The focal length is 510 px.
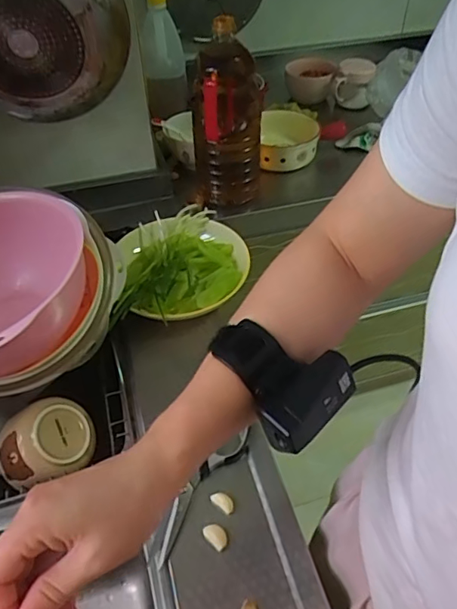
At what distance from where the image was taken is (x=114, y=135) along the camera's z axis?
788 millimetres

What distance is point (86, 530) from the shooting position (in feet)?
0.93

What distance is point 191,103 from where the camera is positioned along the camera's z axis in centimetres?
106.3

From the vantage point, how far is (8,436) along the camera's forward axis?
60.6cm

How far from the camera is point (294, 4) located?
3.644 feet

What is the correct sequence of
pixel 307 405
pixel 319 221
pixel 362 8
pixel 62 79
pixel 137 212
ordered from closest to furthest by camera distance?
1. pixel 307 405
2. pixel 319 221
3. pixel 62 79
4. pixel 137 212
5. pixel 362 8

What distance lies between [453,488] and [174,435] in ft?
0.52

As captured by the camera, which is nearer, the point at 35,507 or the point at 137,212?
the point at 35,507

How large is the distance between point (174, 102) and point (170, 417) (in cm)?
84.4

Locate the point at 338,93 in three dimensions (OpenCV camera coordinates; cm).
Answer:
(23.0, -44.3, 103.9)

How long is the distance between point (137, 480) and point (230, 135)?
0.58 metres

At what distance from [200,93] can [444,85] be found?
56.5 cm

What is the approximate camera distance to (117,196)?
846mm

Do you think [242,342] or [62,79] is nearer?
[242,342]

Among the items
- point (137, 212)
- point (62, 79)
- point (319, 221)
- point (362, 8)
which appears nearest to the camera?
point (319, 221)

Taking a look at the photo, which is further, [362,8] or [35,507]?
[362,8]

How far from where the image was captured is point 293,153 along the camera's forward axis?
887 mm

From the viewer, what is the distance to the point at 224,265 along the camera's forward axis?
0.71 meters

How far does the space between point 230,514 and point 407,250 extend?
31.9cm

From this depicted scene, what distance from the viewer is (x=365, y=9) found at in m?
1.19

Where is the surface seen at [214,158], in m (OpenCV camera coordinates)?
(-0.021, -0.229, 0.784)

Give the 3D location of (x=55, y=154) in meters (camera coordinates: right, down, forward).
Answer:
(-0.262, -0.228, 0.763)

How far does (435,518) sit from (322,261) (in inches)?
6.79
